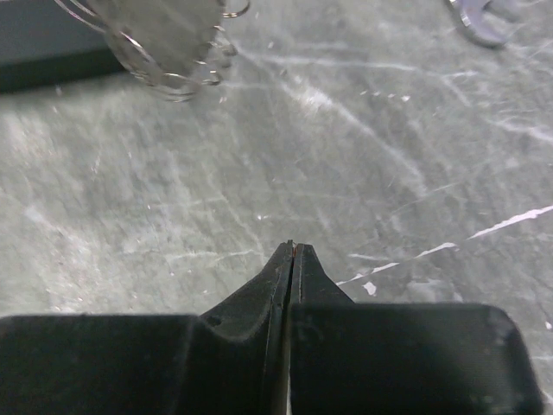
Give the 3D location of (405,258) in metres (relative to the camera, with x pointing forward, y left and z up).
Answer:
(0.221, -0.078, -0.031)

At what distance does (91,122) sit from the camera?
8.59 inches

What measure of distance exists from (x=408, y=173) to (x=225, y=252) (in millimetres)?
123

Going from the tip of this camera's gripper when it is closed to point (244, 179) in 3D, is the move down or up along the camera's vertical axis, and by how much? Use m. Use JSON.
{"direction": "up", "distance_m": 0.034}

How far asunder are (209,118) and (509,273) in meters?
0.211

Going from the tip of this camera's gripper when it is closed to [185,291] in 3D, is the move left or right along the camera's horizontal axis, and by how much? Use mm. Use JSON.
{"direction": "left", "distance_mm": 56}

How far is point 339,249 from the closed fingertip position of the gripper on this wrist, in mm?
75

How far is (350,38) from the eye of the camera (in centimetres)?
24.9

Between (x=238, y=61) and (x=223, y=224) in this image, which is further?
(x=238, y=61)

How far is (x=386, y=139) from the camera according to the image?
23.6 cm

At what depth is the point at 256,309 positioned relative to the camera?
8.4 centimetres

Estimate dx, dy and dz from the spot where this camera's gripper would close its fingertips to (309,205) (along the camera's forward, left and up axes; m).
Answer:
(0.072, -0.012, 0.019)

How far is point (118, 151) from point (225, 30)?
10.1 centimetres

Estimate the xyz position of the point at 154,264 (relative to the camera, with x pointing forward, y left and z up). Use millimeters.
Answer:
(205, 64, -30)

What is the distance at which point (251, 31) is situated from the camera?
0.242 m

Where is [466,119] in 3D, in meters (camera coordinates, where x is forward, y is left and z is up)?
(0.246, -0.131, 0.061)

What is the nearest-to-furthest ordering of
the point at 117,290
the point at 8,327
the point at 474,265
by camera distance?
the point at 8,327, the point at 117,290, the point at 474,265

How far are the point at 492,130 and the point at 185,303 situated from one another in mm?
229

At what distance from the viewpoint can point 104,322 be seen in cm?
3.5

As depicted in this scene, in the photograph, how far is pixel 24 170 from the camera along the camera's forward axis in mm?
209

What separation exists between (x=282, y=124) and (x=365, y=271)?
102 millimetres

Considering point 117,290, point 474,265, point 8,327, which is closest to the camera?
point 8,327

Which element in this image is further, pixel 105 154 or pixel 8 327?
pixel 105 154

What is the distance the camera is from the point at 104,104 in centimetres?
22.1

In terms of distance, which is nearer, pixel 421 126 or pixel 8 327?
pixel 8 327

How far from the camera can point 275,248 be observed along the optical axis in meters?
0.214

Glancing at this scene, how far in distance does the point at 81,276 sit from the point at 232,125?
11.4 centimetres
